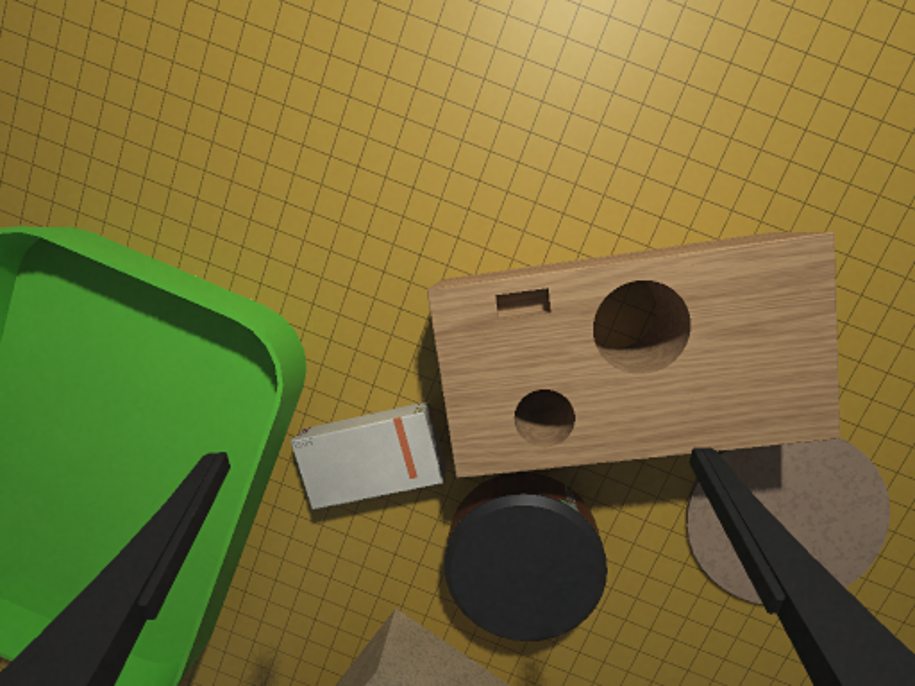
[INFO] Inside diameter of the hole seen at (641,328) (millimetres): 41
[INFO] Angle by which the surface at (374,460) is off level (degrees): 0
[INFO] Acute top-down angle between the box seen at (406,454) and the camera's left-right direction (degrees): 14
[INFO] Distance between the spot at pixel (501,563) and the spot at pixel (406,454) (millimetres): 74
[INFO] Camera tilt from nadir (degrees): 12
